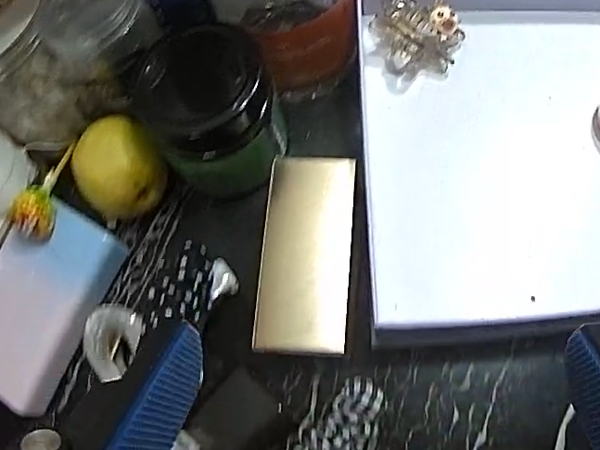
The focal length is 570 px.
If someone blew on the gold brooch-like ornament from the side facing away from the middle of the photo, which way would it drift in the image, right or left?
Answer: left
If objects in the photo were listed from top to bottom, which of the gold brooch-like ornament or the small dark block at 240,420 would come earlier?
Answer: the gold brooch-like ornament
With the gripper at the image centre, which of its sides is less likely to bump the gold brooch-like ornament, right or left?
Answer: left
